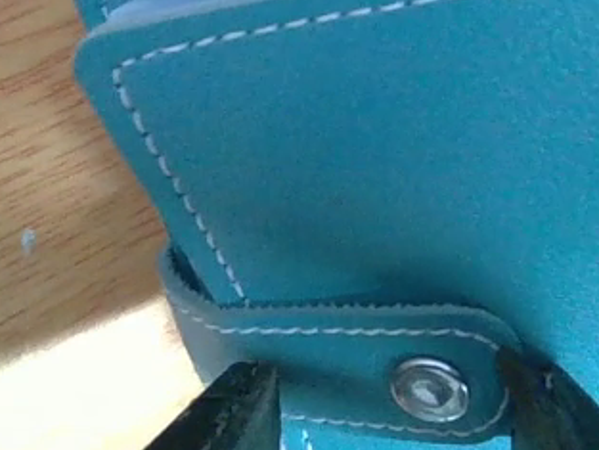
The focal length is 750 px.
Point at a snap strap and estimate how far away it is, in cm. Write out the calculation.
Pixel: (433, 393)
Edges: (176, 323), (501, 387)
Apparent size = √((501 − 176)² + (387 − 323)²) = 331 px
Physical size ≈ 4.2 cm
Depth = focal length × physical size / apparent size = 750 × 4.2 / 331 = 9.5 cm
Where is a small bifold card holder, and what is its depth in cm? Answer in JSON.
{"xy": [511, 127], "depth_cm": 7.0}
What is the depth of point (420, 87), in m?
0.069
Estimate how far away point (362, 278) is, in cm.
8.4
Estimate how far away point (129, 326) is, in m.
0.110
